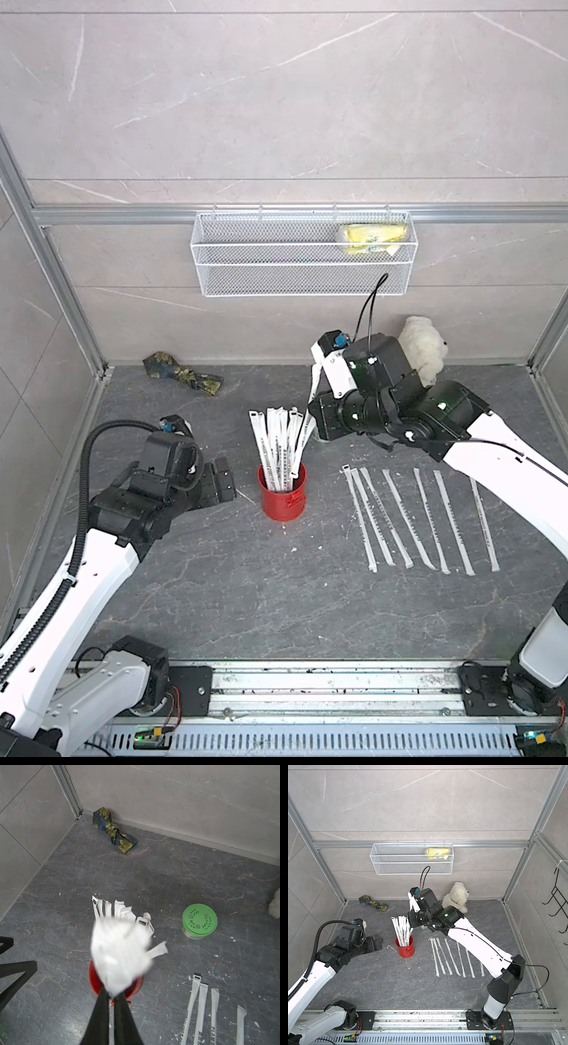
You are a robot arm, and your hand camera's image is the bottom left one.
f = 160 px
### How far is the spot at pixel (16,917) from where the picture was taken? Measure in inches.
18.5 in

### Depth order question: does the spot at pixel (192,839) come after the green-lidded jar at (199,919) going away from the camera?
yes

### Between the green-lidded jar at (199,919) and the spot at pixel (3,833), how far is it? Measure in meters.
0.634 m

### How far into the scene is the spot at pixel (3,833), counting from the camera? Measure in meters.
0.450 m

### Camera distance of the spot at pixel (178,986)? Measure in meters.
0.364 m

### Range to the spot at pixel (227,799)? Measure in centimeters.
40.7 cm

